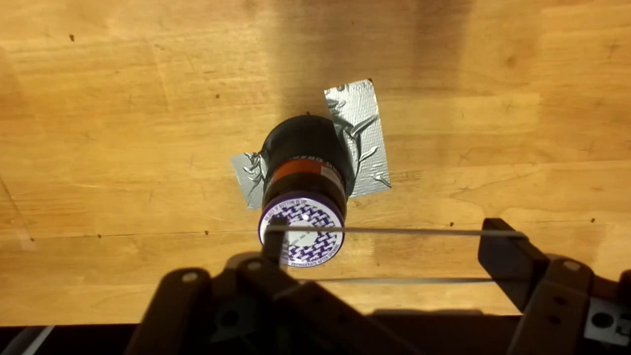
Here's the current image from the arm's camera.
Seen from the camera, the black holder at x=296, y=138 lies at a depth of 14 inches.
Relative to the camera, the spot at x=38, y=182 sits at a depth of 17 inches.
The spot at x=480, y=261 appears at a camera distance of 6 inches.
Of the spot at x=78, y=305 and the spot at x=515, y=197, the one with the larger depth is the spot at x=78, y=305.
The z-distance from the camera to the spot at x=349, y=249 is 18 inches.
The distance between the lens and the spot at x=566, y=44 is 13 inches.
